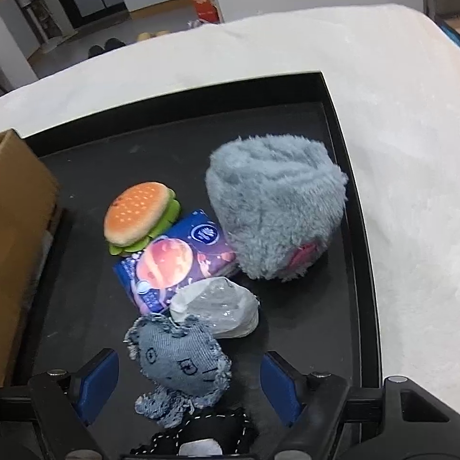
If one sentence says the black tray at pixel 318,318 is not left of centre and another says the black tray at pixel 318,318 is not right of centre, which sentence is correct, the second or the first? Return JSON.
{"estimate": "the first"}
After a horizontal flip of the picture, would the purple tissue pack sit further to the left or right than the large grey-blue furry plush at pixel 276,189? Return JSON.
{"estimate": "right"}
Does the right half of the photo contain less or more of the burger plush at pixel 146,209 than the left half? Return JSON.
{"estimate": "less"}
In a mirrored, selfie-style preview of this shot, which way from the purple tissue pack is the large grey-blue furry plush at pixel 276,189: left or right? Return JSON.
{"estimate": "left"}
